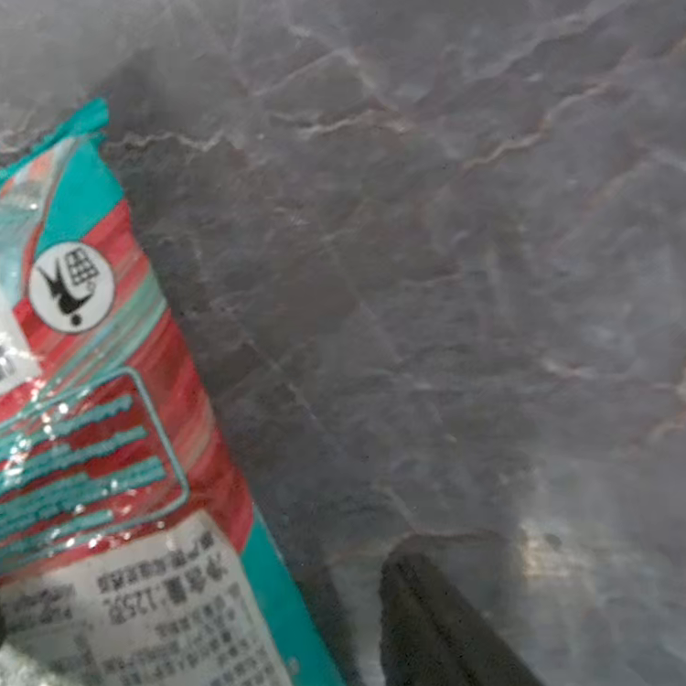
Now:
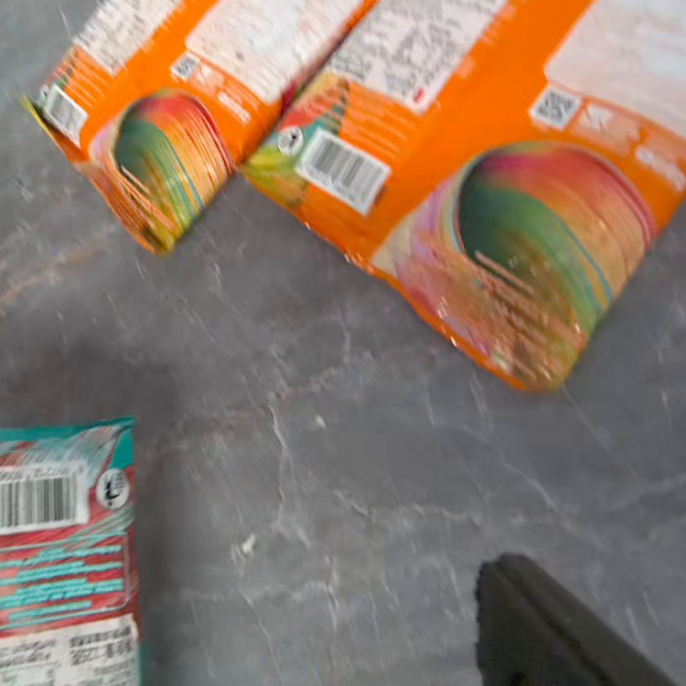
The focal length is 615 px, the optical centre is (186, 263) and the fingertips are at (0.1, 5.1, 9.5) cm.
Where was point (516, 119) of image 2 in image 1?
out of view
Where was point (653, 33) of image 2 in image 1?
out of view
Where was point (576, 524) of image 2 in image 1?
[415, 120]
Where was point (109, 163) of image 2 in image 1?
out of view
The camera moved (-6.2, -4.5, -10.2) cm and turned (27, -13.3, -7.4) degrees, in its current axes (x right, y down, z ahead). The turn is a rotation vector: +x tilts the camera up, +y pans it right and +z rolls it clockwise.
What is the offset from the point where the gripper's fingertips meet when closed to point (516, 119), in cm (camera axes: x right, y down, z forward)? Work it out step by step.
Match in image 1: out of view, so can't triangulate
Estimated depth ≈ 21.2 cm
Right of the camera ≈ 11.4 cm
Down from the camera ≈ -4.6 cm
Offset = (right, down, depth) − fingertips = (11.4, -4.6, 21.2) − (0.1, 5.1, 9.5) = (11.3, -9.7, 11.7) cm
Would the fingertips close on that exact spot? no
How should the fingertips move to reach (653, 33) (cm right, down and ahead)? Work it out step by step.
Match in image 1: out of view, so can't triangulate
Estimated depth ≈ 20.0 cm
Right of the camera ≈ 15.2 cm
Down from the camera ≈ -7.0 cm
Offset = (right, down, depth) − fingertips = (15.2, -7.0, 20.0) − (0.1, 5.1, 9.5) = (15.1, -12.1, 10.5) cm
Would the fingertips close on that exact spot? no
